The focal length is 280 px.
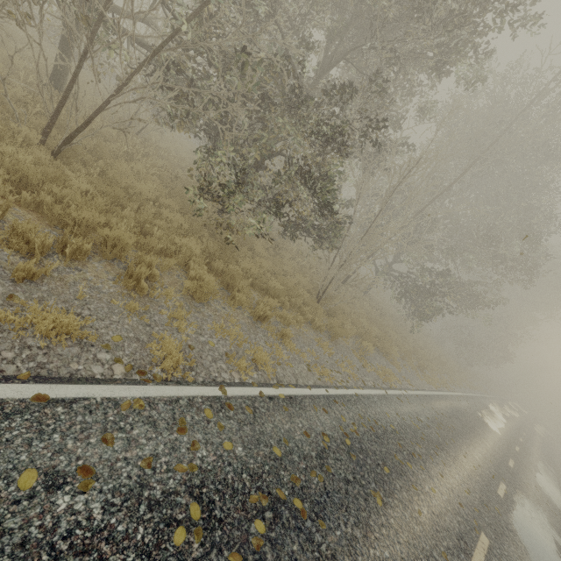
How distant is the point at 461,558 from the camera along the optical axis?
16.1 feet

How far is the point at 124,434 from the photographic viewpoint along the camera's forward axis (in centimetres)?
292

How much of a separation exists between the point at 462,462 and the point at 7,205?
1247cm

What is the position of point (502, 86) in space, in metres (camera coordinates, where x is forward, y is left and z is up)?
(16.58, -13.13, 11.48)

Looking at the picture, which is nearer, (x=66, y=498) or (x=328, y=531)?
(x=66, y=498)

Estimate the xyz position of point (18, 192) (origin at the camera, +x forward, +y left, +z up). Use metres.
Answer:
(5.15, 4.81, 1.62)

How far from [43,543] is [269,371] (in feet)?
13.2

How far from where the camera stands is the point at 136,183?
7887 mm

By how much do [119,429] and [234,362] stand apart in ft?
7.92

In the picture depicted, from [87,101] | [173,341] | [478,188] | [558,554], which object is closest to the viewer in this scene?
[173,341]

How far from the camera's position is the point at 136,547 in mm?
2277

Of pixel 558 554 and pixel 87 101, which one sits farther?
pixel 87 101

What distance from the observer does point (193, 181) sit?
1221cm

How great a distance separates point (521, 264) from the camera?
18281 mm

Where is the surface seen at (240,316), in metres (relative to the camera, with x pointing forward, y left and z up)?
(6.90, 0.98, -0.89)

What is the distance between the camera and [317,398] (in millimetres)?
6043

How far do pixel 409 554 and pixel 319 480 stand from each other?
1.77 meters

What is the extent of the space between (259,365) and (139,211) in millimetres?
5213

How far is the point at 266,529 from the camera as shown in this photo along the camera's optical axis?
3.08 m

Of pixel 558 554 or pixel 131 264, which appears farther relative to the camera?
pixel 558 554

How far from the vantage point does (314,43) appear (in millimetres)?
7934

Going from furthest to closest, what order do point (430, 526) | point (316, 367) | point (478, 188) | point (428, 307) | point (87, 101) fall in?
point (478, 188) → point (428, 307) → point (87, 101) → point (316, 367) → point (430, 526)

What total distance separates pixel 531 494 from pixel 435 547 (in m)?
10.3
